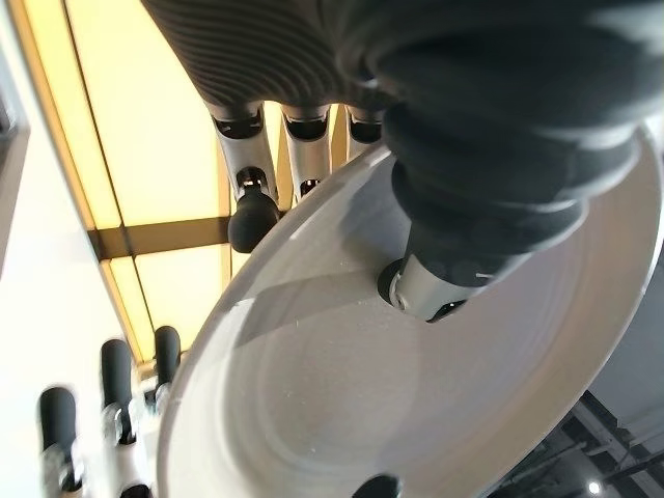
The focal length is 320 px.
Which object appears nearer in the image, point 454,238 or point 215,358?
point 454,238

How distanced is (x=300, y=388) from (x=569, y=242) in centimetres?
14.5

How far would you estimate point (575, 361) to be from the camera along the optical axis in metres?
0.185

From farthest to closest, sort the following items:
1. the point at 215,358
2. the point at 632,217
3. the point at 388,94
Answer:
1. the point at 632,217
2. the point at 215,358
3. the point at 388,94

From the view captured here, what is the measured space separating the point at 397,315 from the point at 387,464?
101 millimetres

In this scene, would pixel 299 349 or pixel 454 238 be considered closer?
pixel 454 238

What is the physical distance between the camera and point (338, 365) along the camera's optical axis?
144 mm

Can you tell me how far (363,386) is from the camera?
158 millimetres

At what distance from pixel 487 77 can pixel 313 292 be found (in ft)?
0.255

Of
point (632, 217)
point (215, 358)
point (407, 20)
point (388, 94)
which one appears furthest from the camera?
point (632, 217)

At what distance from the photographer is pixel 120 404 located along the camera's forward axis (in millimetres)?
155

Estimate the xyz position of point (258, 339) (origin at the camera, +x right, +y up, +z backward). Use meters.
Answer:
(-0.027, -0.024, -0.107)

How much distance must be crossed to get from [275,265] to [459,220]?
0.047m

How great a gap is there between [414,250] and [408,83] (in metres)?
0.042

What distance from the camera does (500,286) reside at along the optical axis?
158 millimetres

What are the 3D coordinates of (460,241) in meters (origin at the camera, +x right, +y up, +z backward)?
(0.026, 0.006, -0.069)

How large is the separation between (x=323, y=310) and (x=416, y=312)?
34 millimetres

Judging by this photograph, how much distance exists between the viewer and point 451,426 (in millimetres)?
194

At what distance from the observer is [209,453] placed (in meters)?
0.118

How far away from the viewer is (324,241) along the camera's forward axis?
9.4 cm

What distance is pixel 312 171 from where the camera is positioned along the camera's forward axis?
0.142 meters

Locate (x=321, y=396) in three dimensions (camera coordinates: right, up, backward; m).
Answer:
(-0.008, -0.059, -0.148)
